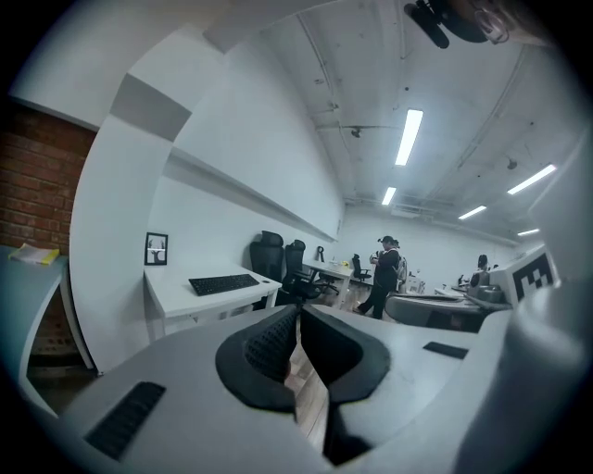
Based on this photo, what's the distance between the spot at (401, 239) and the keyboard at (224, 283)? 5.36 meters
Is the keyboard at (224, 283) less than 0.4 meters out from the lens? no
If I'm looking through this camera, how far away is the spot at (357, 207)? 5.04 meters
